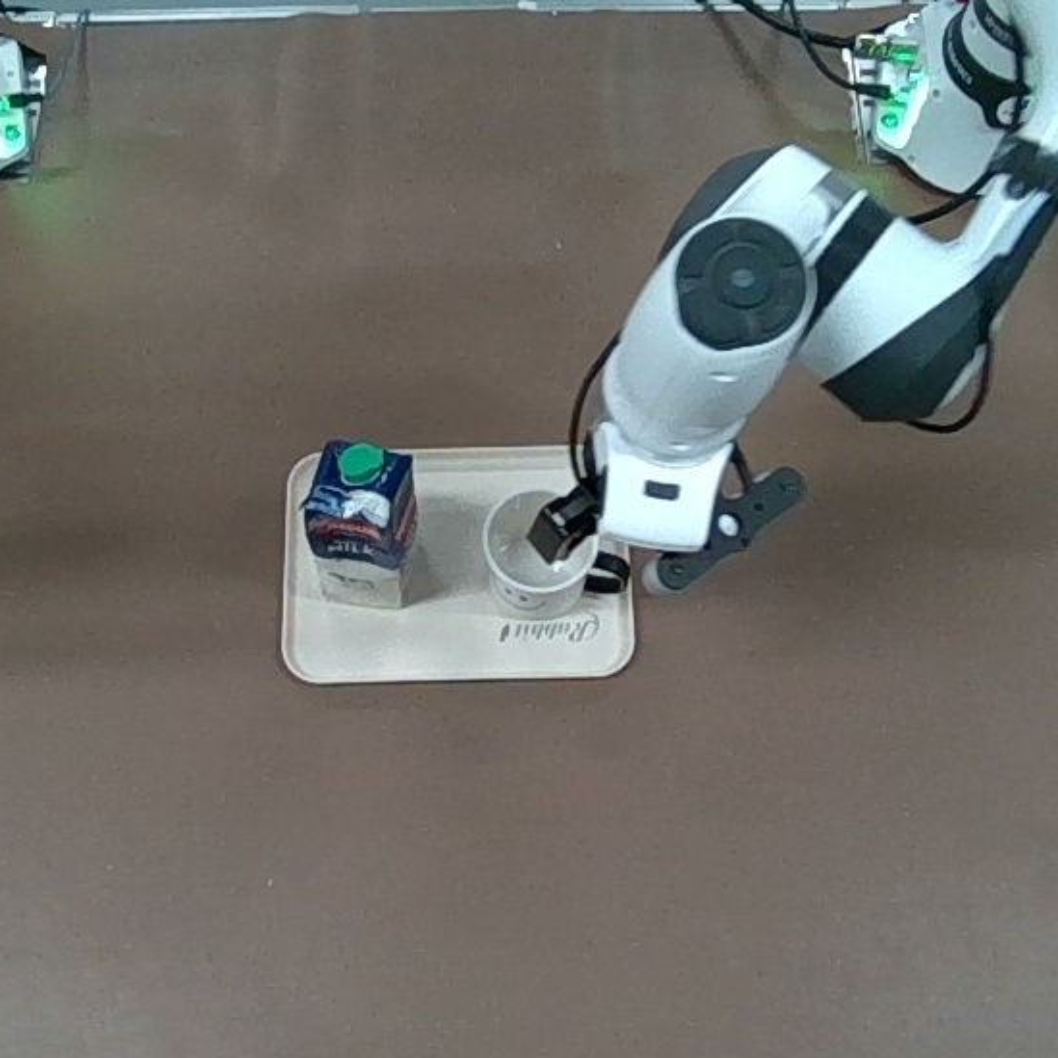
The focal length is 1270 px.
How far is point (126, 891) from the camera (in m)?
1.044
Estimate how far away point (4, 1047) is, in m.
1.004
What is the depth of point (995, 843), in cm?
104.4
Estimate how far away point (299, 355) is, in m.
1.217
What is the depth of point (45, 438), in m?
1.197
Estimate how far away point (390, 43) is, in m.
1.331
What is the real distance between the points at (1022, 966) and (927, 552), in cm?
35.5
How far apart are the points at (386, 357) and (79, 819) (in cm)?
50.7
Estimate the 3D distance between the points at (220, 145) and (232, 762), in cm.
64.4
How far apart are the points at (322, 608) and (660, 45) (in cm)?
71.2
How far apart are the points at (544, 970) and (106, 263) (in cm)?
79.0
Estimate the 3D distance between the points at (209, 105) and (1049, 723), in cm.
100.5
